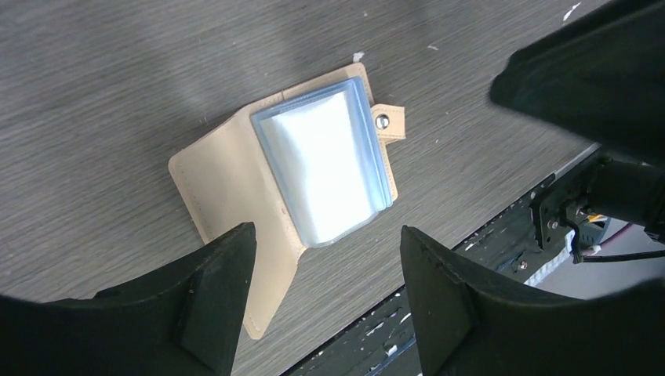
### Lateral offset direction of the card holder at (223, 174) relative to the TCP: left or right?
left

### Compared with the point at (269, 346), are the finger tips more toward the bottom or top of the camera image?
top

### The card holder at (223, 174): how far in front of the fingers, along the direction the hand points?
2 inches

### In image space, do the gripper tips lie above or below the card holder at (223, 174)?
below

